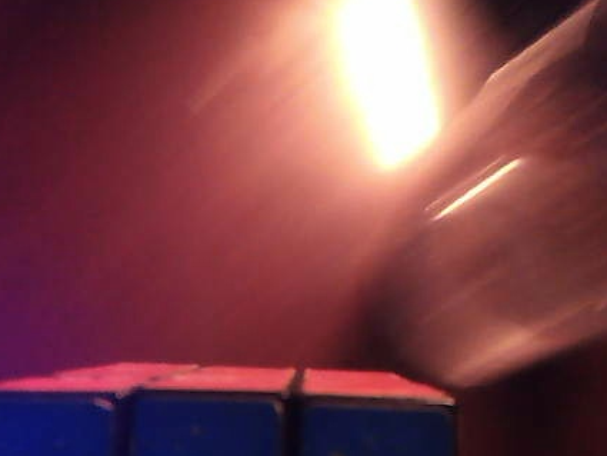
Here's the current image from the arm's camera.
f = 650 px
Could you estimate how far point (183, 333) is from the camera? ~22.2 centimetres.
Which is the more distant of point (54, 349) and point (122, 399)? Point (54, 349).
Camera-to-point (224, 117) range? ~25.7 centimetres.
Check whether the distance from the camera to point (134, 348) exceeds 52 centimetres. No.
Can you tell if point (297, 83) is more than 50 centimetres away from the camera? No.
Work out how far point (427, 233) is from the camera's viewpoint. ~24.0 centimetres.
